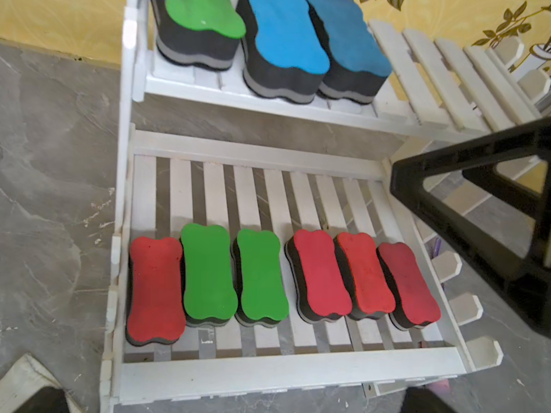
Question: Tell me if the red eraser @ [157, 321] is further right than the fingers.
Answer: no

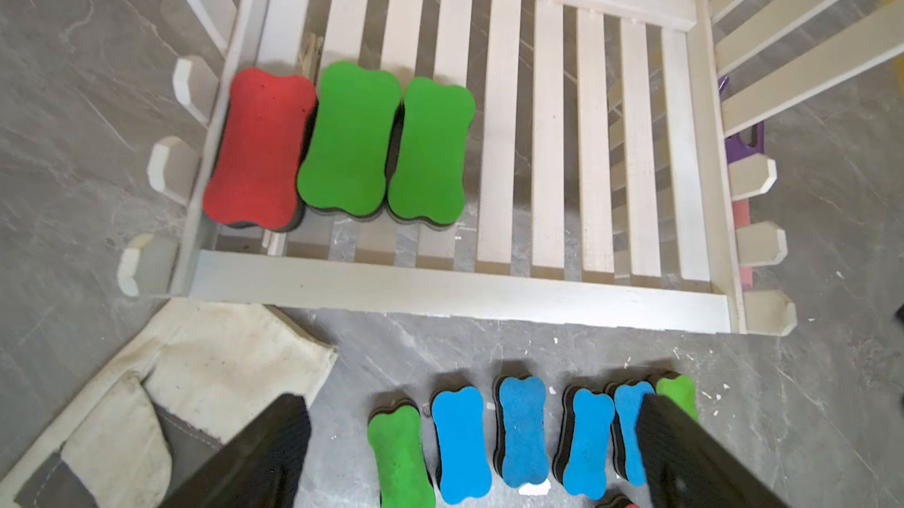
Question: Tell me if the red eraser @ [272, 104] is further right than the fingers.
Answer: no

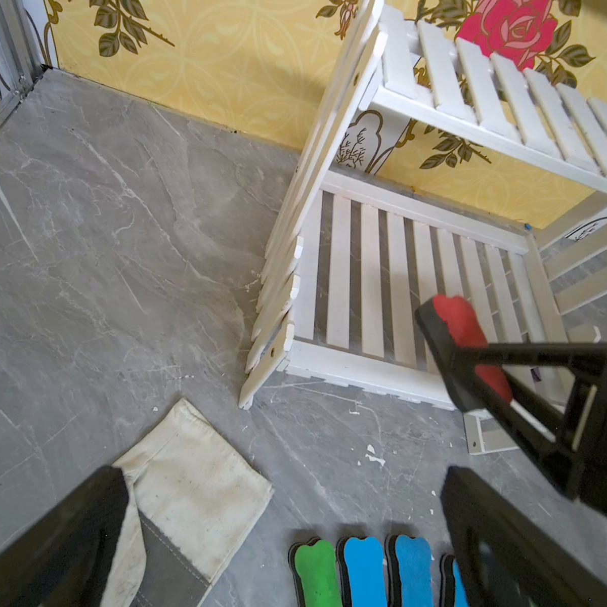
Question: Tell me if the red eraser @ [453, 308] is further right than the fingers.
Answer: yes

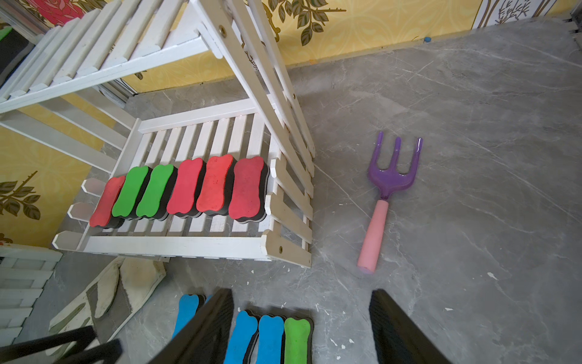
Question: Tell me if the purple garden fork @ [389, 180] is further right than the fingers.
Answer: yes

